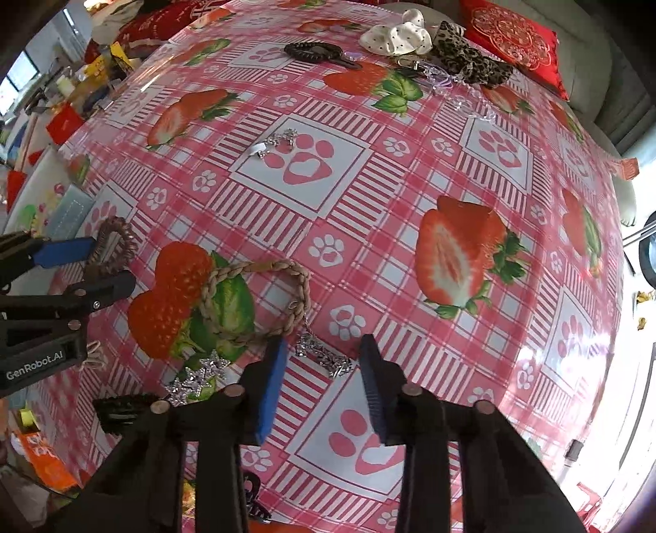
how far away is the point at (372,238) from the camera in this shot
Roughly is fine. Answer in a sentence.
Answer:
The range from the camera to the point at (372,238) is 14 centimeters.
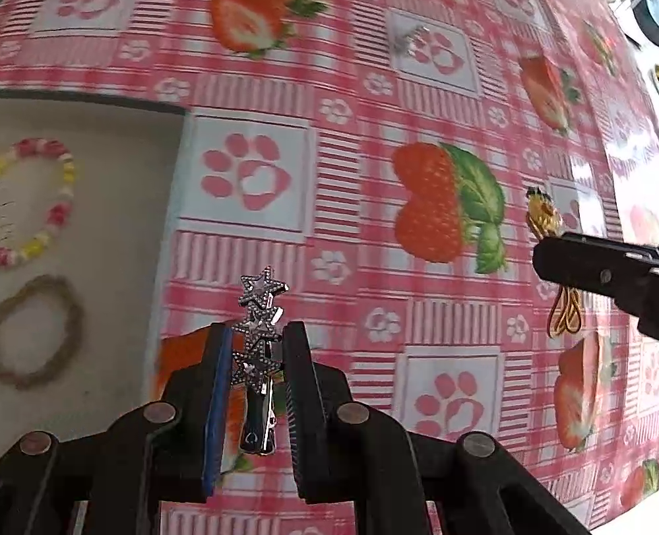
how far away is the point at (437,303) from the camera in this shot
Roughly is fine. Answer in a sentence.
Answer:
The range from the camera to the point at (437,303) is 23 centimeters.
